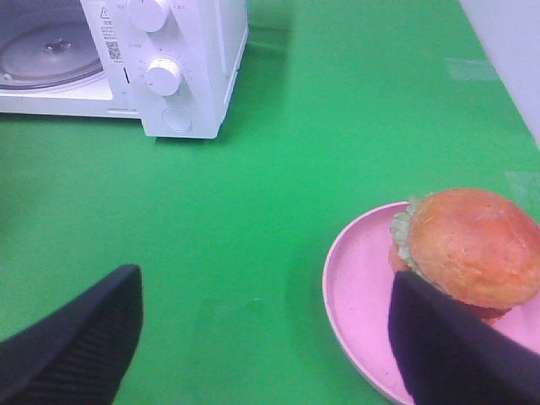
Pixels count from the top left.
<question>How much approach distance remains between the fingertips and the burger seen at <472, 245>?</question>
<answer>0.148 m.</answer>
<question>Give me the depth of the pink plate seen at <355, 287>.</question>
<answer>0.386 m.</answer>
